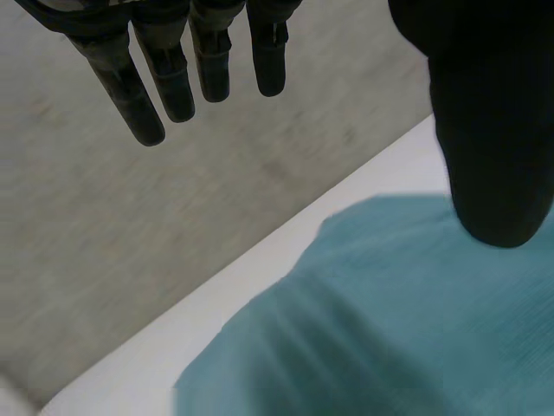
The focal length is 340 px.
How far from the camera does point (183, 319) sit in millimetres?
582

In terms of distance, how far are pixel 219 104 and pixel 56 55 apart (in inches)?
10.75

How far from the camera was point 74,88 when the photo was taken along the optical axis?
56.5 centimetres

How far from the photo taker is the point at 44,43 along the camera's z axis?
546 mm

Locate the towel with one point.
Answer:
(389,321)

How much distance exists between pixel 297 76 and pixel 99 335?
2.038ft

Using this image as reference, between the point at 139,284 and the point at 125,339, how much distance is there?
105 mm

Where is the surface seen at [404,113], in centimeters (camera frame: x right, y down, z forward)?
(29.0, -22.4, 77.4)

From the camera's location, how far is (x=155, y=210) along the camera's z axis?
62.4 centimetres

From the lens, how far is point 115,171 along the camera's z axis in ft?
1.958

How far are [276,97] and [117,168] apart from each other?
1.078 ft

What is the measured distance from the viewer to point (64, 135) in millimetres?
567

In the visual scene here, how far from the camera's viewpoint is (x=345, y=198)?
0.646 meters

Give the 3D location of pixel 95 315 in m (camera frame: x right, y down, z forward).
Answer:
(-0.329, 0.190, 0.609)

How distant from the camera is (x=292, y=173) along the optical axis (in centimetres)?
70.2
